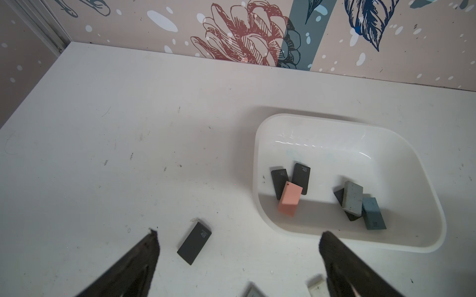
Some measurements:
Suppose another picture is butted against this photo's left edge. Is the speckled grey eraser near (352,197) nearer that shared border than the opposite edge?
No
Taking image rows numbered from the bottom, is the row of the black rectangular eraser near (194,242) minus the row of the speckled grey eraser near (352,197) positive or negative?
Negative
Counting pixel columns from the left edge, does the black rectangular eraser near (194,242) sit in a lower-numbered column than the speckled grey eraser near (352,197)?
Yes
If I drag the black rectangular eraser near (194,242) straight toward the pink eraser near (290,200), which way does it move in the image, right or left?
Right
If the gripper moves right in the camera's view, relative to the pink eraser near (290,200) is it heading away from it or toward it?
Toward it
